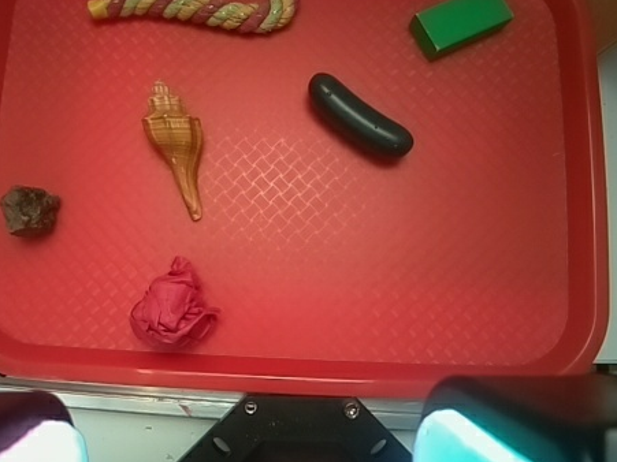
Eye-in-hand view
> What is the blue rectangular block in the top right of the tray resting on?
The rectangular block there is green, not blue, and it is resting on the red tray.
> Between the shell at pixel (177, 145) and the green block at pixel (461, 22), how far is it? Report lengths in cm.
20.6
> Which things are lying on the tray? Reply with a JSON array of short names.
["twisted rope-like piece", "green block", "spiral shell", "black sausage-shaped object", "brown rock-like lump", "crumpled red ball"]
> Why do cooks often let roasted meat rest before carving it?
Resting helps the meat keep its juices when it is cut.
> Distance of the red crumpled paper ball at pixel (173, 306) from the lens? Report lengths in cm.
23.8
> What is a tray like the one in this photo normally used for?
Carrying food or other items
> Guess how far the green block at pixel (461, 22) is from the lens. Report lengths in cm.
31.7
